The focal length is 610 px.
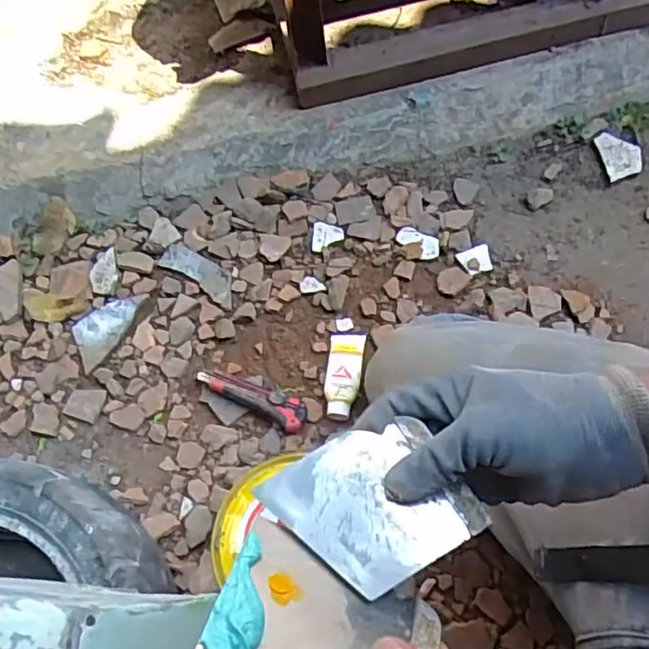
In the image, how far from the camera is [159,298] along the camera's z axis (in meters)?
0.837

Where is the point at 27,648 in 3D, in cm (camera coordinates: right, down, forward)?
(-17.9, 19.5, 36.5)

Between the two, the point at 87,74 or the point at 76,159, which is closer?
the point at 76,159

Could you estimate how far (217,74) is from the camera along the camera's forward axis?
3.088 feet

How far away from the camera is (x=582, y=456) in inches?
12.21

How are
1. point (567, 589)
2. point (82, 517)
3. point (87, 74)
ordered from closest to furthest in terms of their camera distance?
point (567, 589) → point (82, 517) → point (87, 74)

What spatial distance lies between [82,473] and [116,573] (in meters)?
0.210

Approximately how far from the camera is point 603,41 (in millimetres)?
893

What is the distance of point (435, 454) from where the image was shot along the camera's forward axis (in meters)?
0.340

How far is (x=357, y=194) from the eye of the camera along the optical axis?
2.878 feet

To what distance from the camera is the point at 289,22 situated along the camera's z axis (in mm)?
849

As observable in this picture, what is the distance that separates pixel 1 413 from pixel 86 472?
0.148 metres

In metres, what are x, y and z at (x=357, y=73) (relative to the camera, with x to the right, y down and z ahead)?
(0.048, -0.360, 0.872)

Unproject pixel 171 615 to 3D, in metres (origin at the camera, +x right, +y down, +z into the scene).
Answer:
(-0.117, 0.222, 0.463)

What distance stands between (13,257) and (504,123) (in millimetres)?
737

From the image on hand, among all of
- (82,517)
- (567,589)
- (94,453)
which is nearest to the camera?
(567,589)

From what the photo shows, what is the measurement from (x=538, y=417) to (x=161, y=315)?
2.016 feet

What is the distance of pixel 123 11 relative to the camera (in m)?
1.030

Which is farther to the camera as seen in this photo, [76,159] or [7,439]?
[76,159]

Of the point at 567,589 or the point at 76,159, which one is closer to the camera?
the point at 567,589

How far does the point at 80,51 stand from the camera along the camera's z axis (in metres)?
0.993

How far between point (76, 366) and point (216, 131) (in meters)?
0.387

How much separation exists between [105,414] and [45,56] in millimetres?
613
